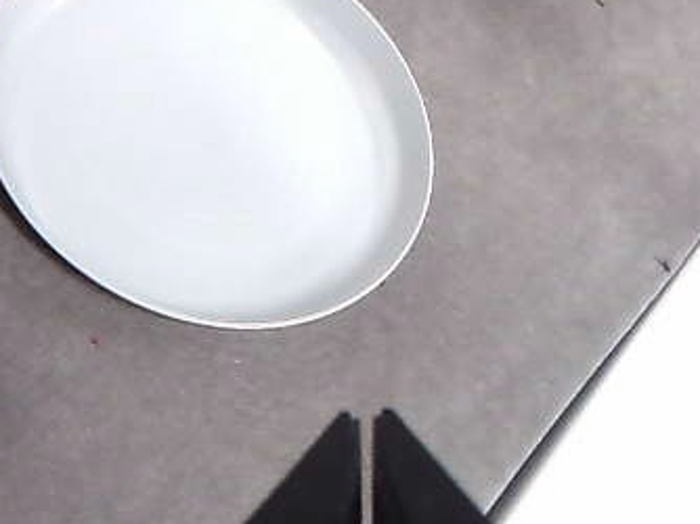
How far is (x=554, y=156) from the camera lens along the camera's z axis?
474mm

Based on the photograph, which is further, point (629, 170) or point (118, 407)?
point (629, 170)

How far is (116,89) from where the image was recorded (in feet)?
1.248

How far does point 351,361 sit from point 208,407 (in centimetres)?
6.2

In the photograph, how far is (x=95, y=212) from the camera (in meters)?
0.357

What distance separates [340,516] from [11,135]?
0.293 metres

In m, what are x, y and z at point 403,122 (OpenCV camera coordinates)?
(0.024, -0.063, 0.426)

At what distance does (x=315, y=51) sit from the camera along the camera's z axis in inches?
16.95

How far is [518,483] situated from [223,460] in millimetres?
125

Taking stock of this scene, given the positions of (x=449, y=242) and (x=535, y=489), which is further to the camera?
(x=449, y=242)

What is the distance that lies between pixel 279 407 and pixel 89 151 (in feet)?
0.400

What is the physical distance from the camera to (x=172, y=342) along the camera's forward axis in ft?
1.159

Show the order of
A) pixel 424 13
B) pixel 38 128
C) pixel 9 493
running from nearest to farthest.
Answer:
pixel 9 493 → pixel 38 128 → pixel 424 13

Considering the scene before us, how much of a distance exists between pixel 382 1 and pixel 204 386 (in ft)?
0.724

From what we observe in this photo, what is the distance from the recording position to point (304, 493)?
0.099 m

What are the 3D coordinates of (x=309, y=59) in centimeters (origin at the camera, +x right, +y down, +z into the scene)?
(-1.9, -9.2, 42.7)

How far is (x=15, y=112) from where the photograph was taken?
35.6 centimetres

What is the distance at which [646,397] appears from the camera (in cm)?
43.6

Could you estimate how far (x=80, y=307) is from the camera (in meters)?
0.345

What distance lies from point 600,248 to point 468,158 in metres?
0.079

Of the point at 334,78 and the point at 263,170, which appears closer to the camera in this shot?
the point at 263,170

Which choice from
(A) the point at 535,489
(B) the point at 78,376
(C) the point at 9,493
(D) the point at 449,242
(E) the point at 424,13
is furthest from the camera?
(E) the point at 424,13

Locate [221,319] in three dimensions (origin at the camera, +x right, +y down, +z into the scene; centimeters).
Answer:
(-4.8, 2.1, 35.6)
